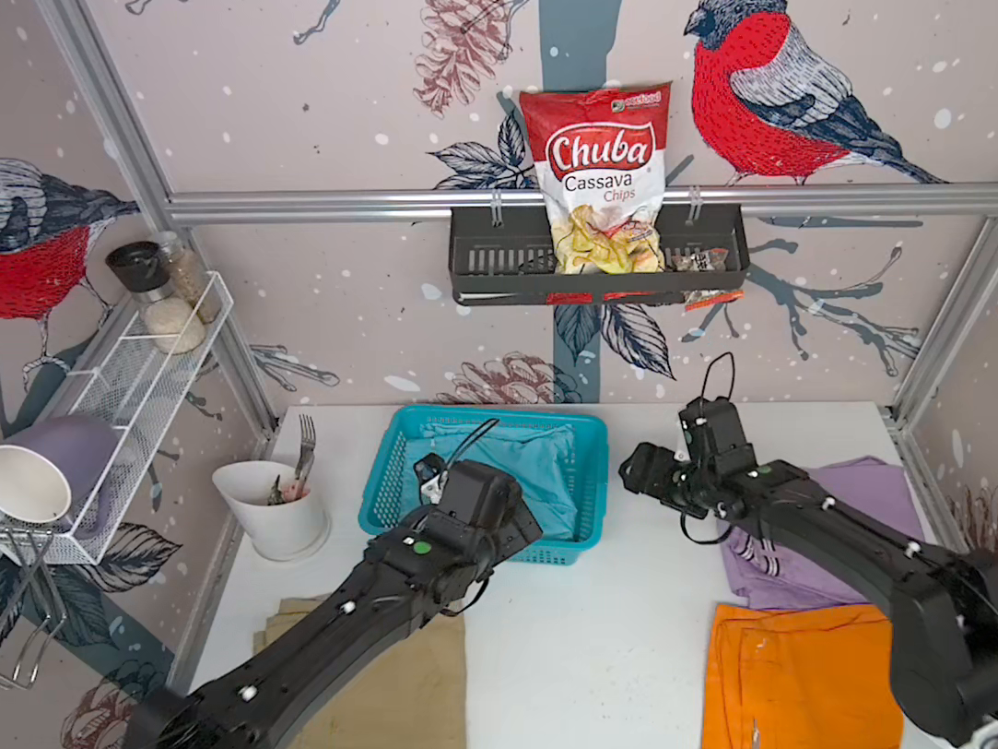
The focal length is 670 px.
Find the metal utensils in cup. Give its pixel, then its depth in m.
(297, 487), 1.020 m
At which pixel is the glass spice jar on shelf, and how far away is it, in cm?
(193, 277), 87.5 cm
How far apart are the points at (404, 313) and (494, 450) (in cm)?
28.5
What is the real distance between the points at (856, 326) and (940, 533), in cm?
37.8
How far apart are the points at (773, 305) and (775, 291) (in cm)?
2.9
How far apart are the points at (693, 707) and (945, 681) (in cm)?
42.3
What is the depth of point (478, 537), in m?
0.65
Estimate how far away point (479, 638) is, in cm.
94.8
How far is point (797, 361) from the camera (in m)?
1.22
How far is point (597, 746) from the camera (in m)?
0.86
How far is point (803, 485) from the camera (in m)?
0.67
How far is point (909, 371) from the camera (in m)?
1.21
